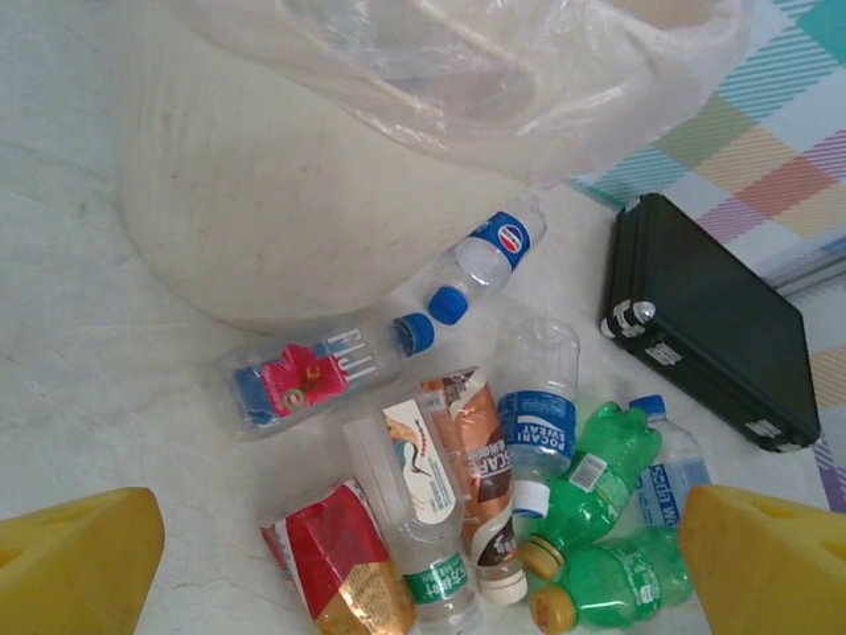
Operator: Shifting my gaze from the blue-capped bottle at column 483, row 258 to the red-labelled bottle at column 311, row 377 in this shot, do my eyes move right or left?
Robot: left
Operator: With y measured upward from the image's bottom edge, which of the red-labelled bottle at column 311, row 377 or the blue-capped bottle at column 483, row 258 comes first when sorting by y descending?
Robot: the blue-capped bottle
Operator: Which of the red-labelled bottle at column 311, row 377 or the blue-capped bottle at column 483, row 258 could be slid left, as the camera sees it, without getting any closer to the other?
Robot: the red-labelled bottle
